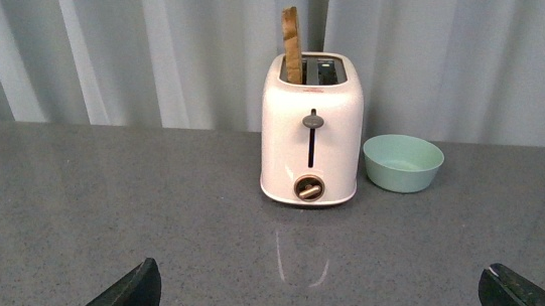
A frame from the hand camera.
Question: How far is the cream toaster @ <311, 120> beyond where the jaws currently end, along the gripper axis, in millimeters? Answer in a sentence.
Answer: The approach-axis offset between the TCP and the cream toaster @ <311, 120> is 356 millimeters.

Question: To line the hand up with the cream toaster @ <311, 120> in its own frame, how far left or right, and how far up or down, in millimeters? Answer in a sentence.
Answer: To line the gripper up with the cream toaster @ <311, 120> in its own frame, it should move 27 millimeters to the right and 89 millimeters down.

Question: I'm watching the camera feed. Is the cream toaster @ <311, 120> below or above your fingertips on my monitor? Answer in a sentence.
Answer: The cream toaster @ <311, 120> appears above the fingertips in the image.

